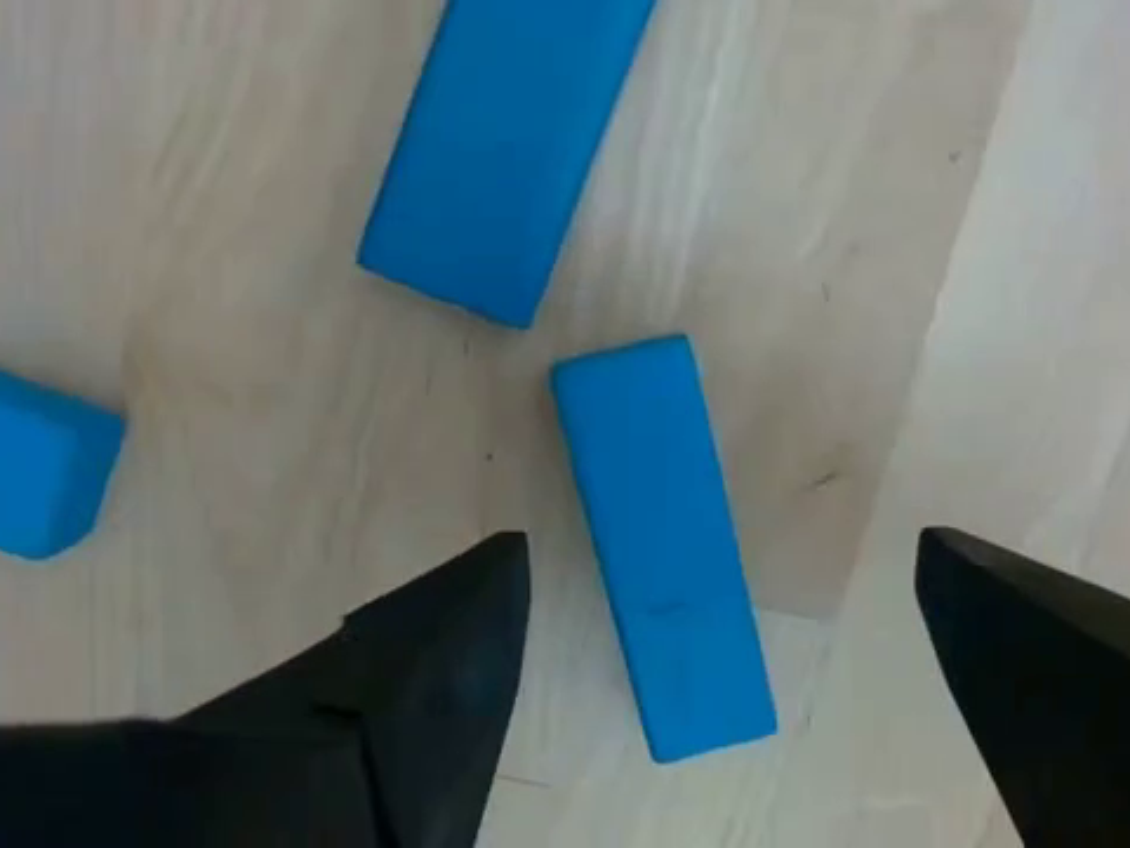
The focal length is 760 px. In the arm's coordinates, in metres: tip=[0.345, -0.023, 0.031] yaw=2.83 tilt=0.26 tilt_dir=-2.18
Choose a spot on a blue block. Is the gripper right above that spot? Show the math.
Blue block: at (662, 547)
Where the gripper would land: (705, 523)
Error right in the picture: about -0.007 m
Error up in the picture: about -0.004 m
Picture right, in the arm's axes = (cos(yaw), sin(yaw)) = (cos(2.83), sin(2.83)) = (-0.952, 0.307)
Picture up, in the arm's axes = (-sin(yaw), cos(yaw)) = (-0.307, -0.952)
Move = error right * picture right + error up * picture up = -0.007 * (-0.952, 0.307) + (-0.004) * (-0.307, -0.952) = (0.008, 0.002) m
Goal = tip + move = (0.345, -0.023) + (0.008, 0.002) = (0.353, -0.021) m
Length of the move = sqrt(0.008^2 + 0.002^2) = 0.008 m
Lined up (within 0.02 m)? 0.008 < 0.02, so yes
